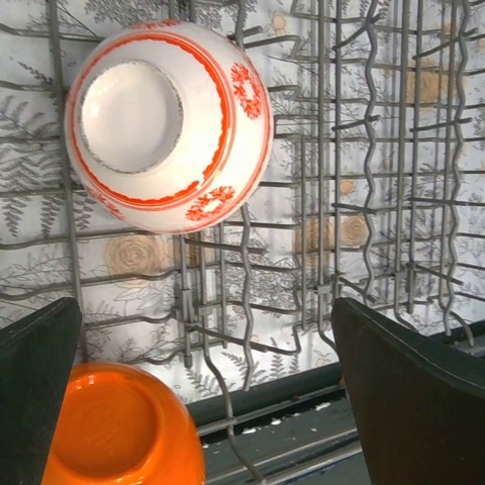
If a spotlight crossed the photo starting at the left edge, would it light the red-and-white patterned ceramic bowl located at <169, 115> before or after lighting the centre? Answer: Before.
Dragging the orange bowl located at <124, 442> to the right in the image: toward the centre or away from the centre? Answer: Toward the centre.
